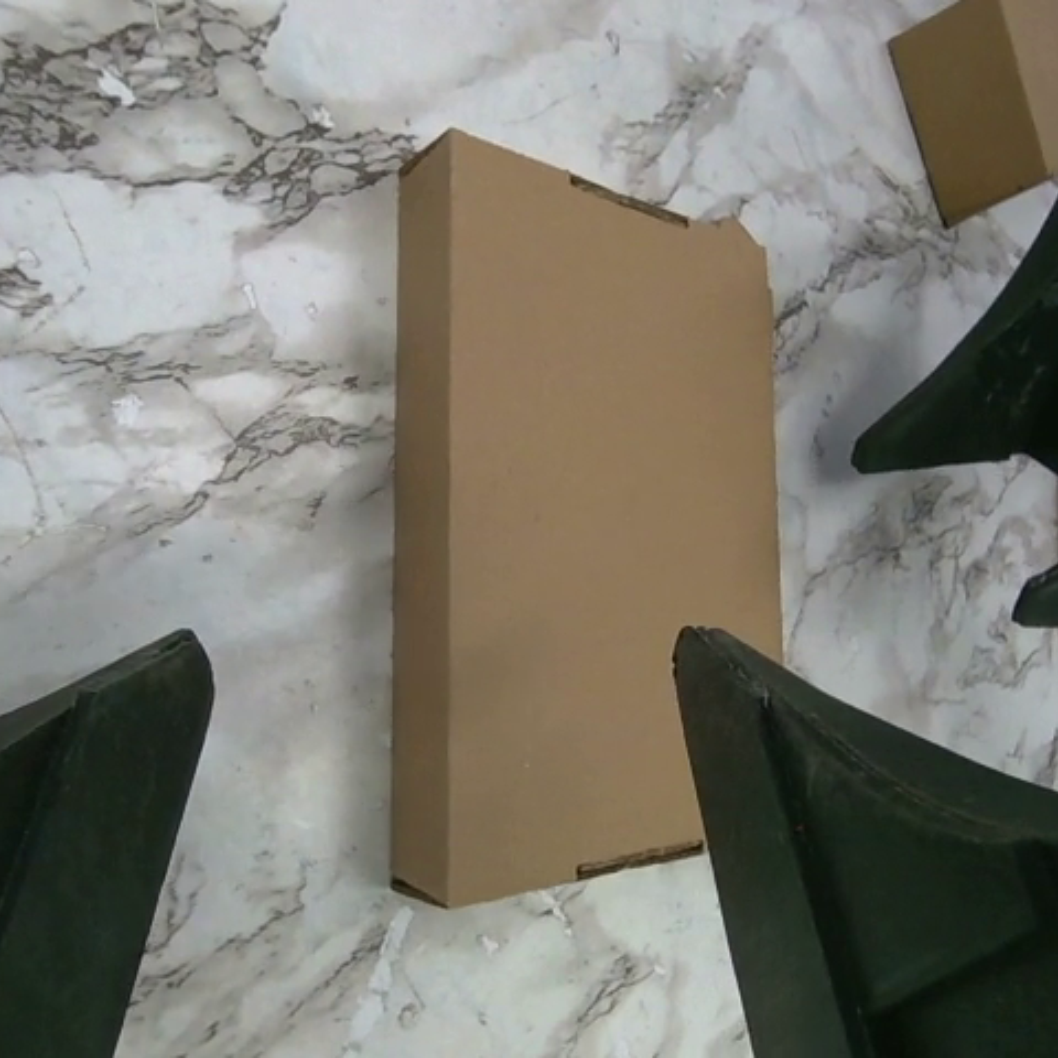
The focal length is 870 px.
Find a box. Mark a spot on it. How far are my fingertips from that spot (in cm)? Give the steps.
Where the fingertips would meet: pixel (442, 648), depth ≈ 14.9 cm
Box: pixel (587, 386), depth ≈ 24.6 cm
Ahead = object depth - fingertip depth = 24.6 - 14.9 = 9.7 cm
Right of the fingertips ≈ 3.6 cm
Down from the fingertips ≈ -6.2 cm
Total distance = sqrt(ahead^2 + right^2 + down^2) = sqrt(9.7^2 + 3.6^2 + (-6.2)^2) = 12.1 cm
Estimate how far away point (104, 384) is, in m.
0.202
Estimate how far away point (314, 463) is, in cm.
23.1
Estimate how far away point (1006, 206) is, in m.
0.486
